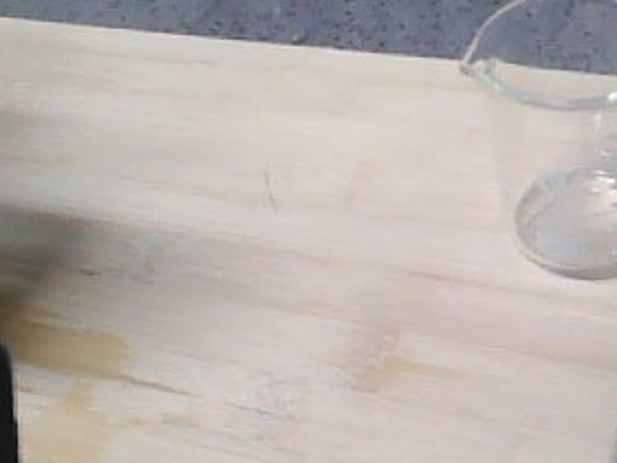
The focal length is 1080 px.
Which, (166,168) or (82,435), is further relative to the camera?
(166,168)

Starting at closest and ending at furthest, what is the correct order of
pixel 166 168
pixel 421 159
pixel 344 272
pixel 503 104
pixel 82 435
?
pixel 503 104 → pixel 82 435 → pixel 344 272 → pixel 421 159 → pixel 166 168

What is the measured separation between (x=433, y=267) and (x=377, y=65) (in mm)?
98

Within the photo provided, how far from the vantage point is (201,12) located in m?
0.445

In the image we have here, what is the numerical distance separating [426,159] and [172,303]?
85 mm

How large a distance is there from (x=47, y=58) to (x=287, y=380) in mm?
190

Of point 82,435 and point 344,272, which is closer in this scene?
point 82,435

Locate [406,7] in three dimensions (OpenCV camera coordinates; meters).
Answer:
(0.038, -0.088, 0.419)

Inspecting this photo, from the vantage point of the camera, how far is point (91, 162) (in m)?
0.355

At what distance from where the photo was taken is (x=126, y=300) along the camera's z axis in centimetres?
30.5

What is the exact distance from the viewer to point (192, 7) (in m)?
0.449

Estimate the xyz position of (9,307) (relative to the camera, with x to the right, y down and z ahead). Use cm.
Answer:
(-8.2, 2.0, 31.3)

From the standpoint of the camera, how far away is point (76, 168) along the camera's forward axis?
353 mm

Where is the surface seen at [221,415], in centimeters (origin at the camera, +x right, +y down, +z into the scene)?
(-2.0, 4.4, 26.9)

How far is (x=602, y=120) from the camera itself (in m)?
0.239

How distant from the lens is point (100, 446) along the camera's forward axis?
0.270 meters

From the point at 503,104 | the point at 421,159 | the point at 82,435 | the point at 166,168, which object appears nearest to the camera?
the point at 503,104

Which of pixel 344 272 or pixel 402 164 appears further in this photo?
pixel 402 164

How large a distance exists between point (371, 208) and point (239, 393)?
7.0 cm

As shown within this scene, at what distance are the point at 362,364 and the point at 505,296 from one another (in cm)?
4.1

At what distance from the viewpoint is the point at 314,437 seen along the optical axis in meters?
0.258

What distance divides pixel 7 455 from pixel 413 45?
0.312 m

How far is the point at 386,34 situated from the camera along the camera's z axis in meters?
0.409
